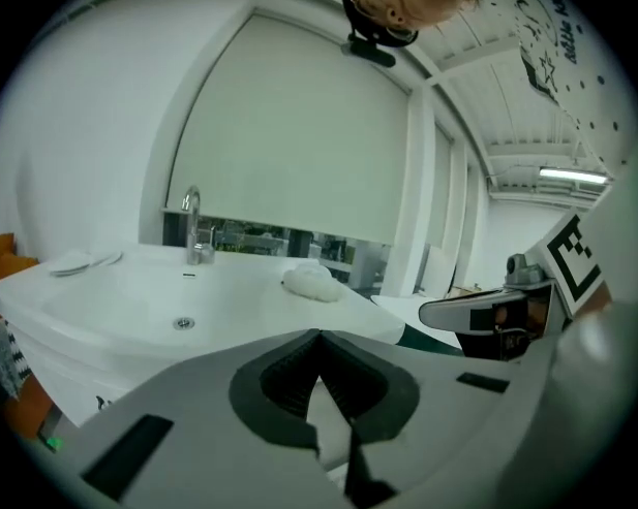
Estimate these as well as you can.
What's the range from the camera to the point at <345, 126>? 82.7 cm
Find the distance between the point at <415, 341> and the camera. 52.6 cm
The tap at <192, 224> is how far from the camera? 42.8 cm
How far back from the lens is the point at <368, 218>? 107.0 cm
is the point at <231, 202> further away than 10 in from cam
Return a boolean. true
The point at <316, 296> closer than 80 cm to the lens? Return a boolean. true
